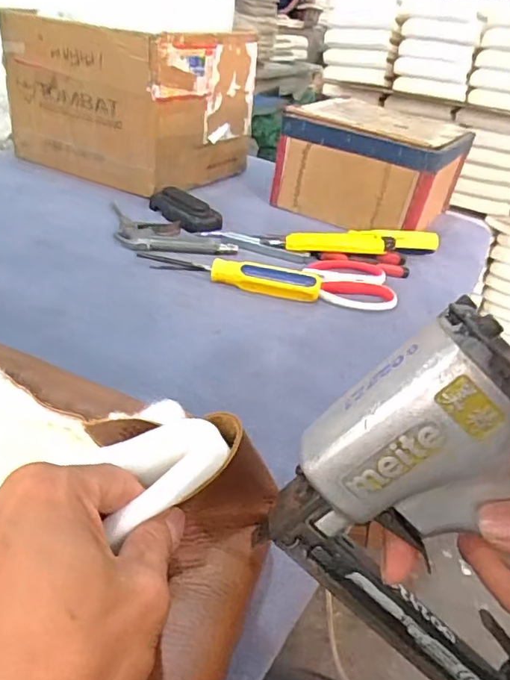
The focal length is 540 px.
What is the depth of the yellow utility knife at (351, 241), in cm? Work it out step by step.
Edges: (284, 242), (439, 242)
Real size across the view ~ 18.9 cm
Apparent size = 439 - 284 = 155 px
Distance from the camera = focal length * real size / apparent size = 540 * 18.9 / 155 = 65.8 cm
